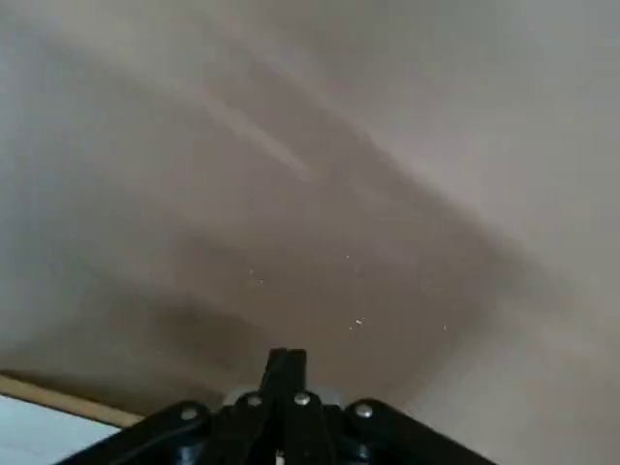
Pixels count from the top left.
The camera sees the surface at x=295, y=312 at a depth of 9 inches.
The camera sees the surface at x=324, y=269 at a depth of 9 inches.
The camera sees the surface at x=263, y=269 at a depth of 9 inches.
